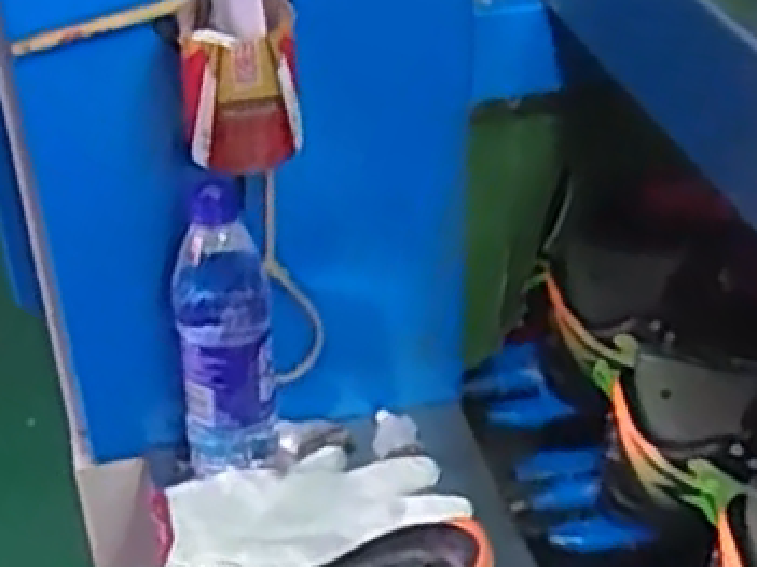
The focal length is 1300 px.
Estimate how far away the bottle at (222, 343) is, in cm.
84.9
